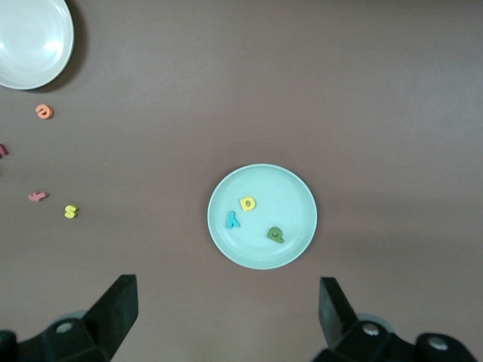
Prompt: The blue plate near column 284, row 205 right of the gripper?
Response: Yes.

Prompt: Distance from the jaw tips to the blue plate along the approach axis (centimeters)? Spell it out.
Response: Forty-one centimetres.

